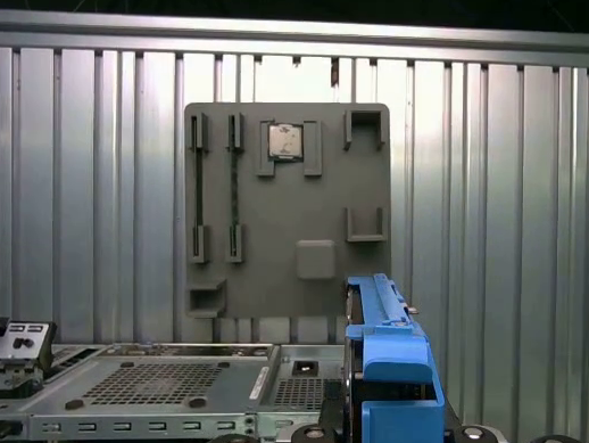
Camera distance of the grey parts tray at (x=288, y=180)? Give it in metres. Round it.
About 0.45 metres from the camera.

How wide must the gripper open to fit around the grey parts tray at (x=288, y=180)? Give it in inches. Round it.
Around 8 inches, I'd say.

